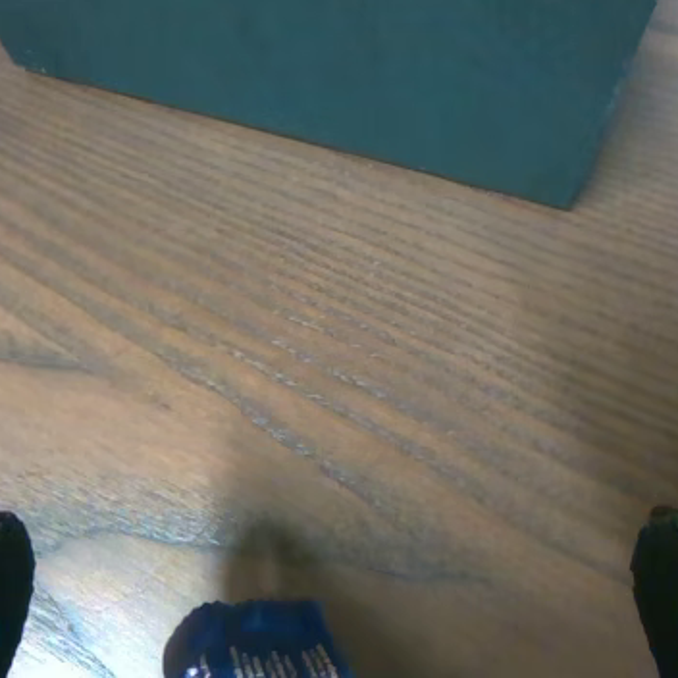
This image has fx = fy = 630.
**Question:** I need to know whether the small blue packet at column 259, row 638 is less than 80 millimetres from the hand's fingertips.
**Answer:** yes

